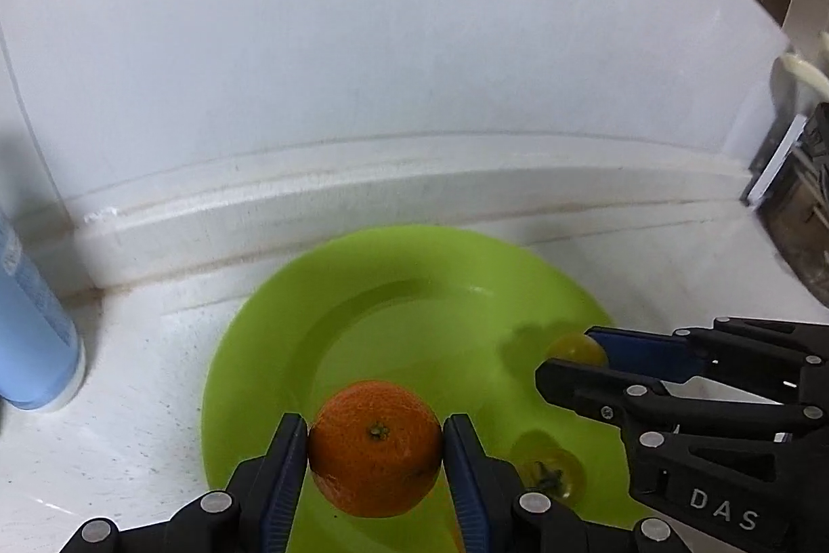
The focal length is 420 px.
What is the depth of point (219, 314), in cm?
21.8
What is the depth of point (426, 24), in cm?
17.0
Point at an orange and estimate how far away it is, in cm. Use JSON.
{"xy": [374, 459], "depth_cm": 10.4}
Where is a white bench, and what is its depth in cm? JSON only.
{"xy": [61, 503], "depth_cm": 14.5}
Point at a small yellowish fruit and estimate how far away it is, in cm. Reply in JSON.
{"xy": [573, 347], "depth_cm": 16.0}
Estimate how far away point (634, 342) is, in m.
0.146
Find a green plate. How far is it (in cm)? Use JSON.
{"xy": [271, 374], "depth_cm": 18.3}
